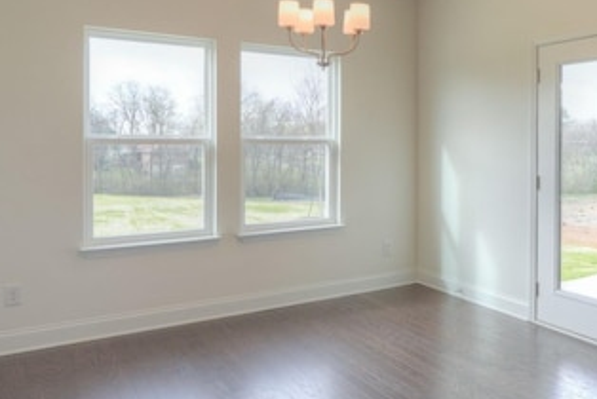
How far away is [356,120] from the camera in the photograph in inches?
205

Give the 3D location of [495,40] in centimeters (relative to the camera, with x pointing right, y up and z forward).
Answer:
(164, 132, 449)

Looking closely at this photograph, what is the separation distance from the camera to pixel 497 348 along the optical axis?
3.80 meters

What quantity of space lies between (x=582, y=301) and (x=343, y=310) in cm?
189

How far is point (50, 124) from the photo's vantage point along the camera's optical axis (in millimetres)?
4176

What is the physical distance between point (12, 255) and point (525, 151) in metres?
3.68

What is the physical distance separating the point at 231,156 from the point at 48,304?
160 centimetres

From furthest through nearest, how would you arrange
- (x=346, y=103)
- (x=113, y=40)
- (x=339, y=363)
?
(x=346, y=103) > (x=113, y=40) > (x=339, y=363)

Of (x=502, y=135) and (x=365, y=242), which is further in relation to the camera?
(x=365, y=242)

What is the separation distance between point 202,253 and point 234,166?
0.72 metres

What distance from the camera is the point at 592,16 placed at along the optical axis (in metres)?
3.61

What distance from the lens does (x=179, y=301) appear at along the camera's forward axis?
15.3ft

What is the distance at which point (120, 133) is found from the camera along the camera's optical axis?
14.6 feet

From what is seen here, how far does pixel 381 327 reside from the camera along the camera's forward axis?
434 cm

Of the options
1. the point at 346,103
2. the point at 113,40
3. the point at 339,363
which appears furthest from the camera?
the point at 346,103

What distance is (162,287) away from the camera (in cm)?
461

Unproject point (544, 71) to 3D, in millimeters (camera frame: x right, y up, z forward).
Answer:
(1861, 967, 4033)

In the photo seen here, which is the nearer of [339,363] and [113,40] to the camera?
[339,363]

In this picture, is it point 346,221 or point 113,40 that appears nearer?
point 113,40

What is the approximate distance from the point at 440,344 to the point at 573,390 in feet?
3.28

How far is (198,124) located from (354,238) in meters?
1.73

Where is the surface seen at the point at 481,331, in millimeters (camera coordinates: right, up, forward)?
(1365, -973, 4158)

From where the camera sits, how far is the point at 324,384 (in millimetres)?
3418
